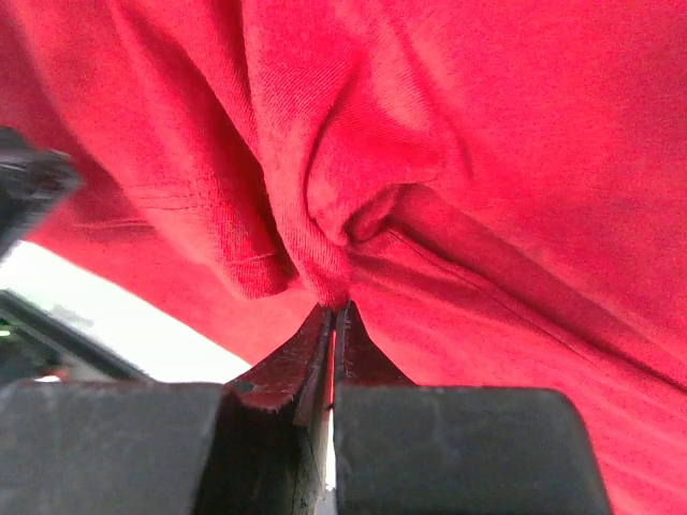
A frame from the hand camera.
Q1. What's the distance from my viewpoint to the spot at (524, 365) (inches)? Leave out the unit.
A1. 6.2

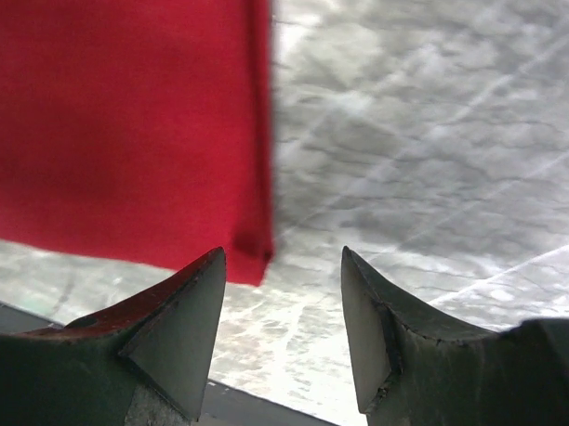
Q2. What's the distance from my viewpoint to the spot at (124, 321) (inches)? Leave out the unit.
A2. 3.1

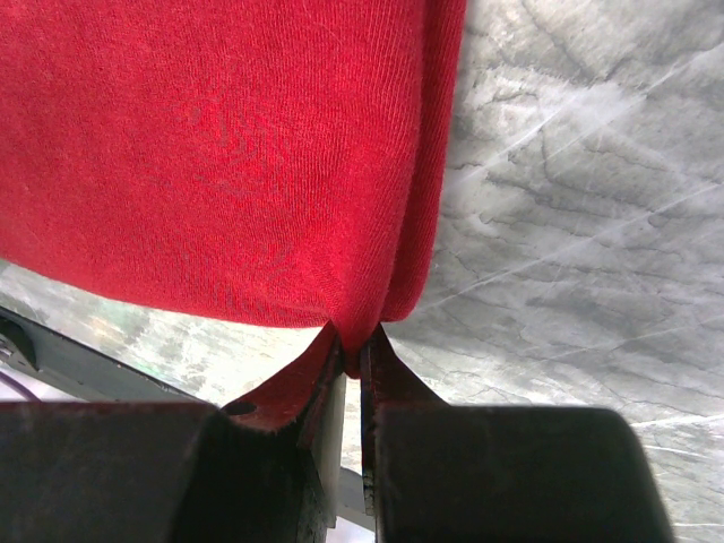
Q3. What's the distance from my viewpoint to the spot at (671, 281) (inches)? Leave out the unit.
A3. 3.8

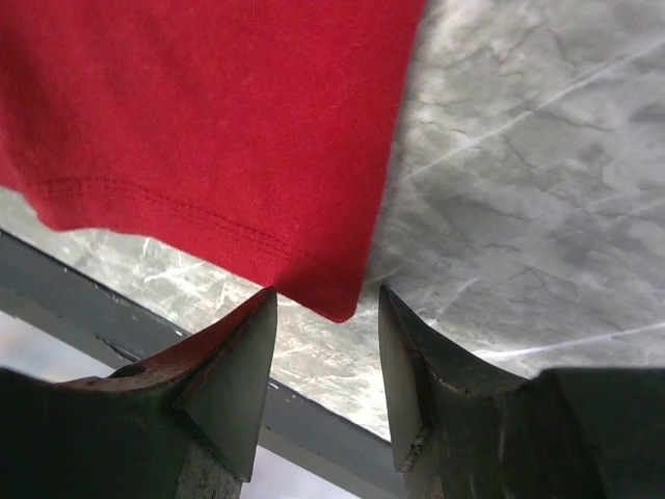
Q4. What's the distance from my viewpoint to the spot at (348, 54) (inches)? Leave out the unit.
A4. 3.6

